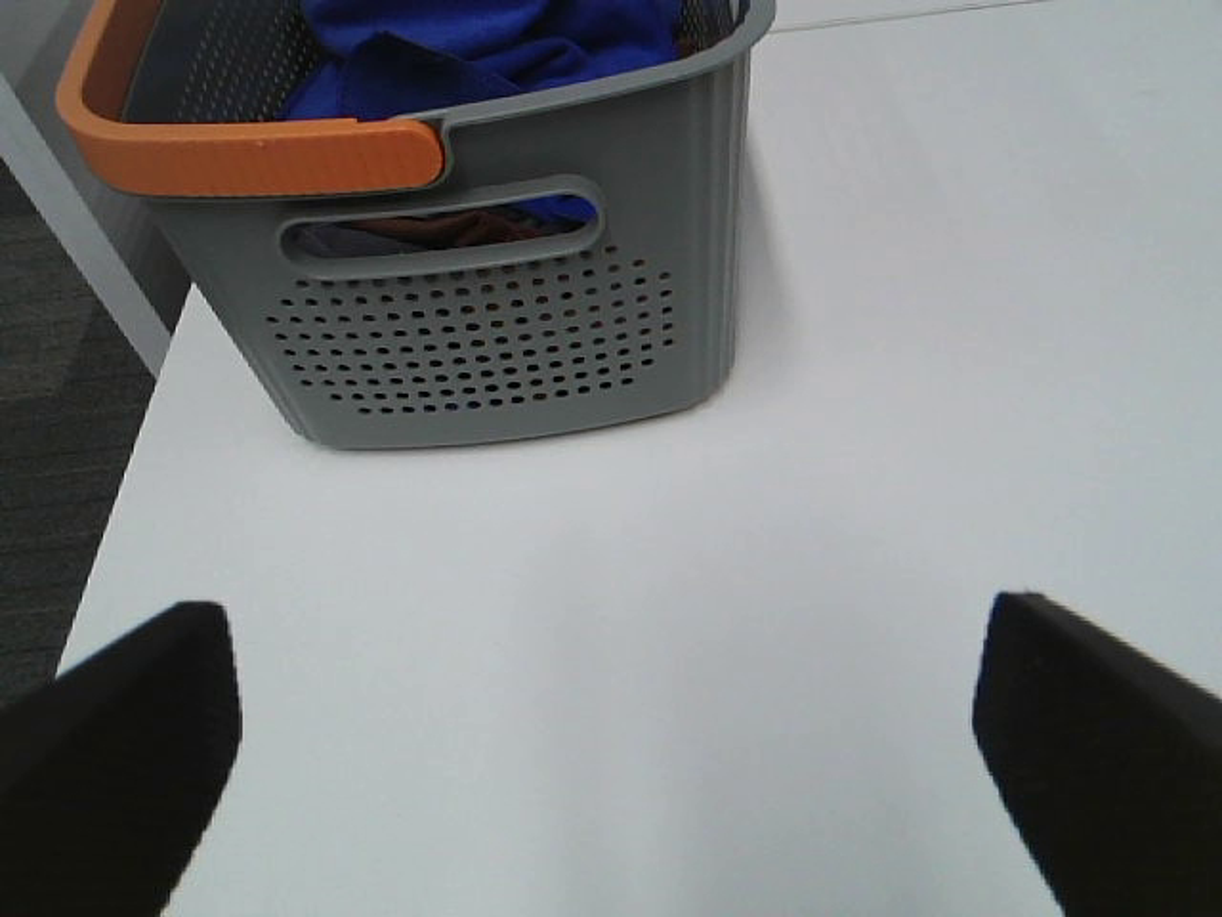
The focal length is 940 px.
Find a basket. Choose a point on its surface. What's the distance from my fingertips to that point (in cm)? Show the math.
Where the fingertips would meet: pixel (606, 664), depth ≈ 12.1 cm
Basket: pixel (600, 323), depth ≈ 40.2 cm
Ahead = object depth − fingertip depth = 40.2 − 12.1 = 28.1 cm
Right of the fingertips ≈ -0.3 cm
Down from the fingertips ≈ -7.2 cm
Total distance = √(ahead² + right² + down²) = √(28.1² + (-0.3)² + (-7.2)²) = 29.0 cm
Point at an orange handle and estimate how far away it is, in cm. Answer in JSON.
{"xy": [337, 153], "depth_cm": 31.3}
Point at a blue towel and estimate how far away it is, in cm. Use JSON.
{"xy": [401, 56], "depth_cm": 46.1}
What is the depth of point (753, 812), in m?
0.341
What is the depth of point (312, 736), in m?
0.377
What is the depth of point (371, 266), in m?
0.362
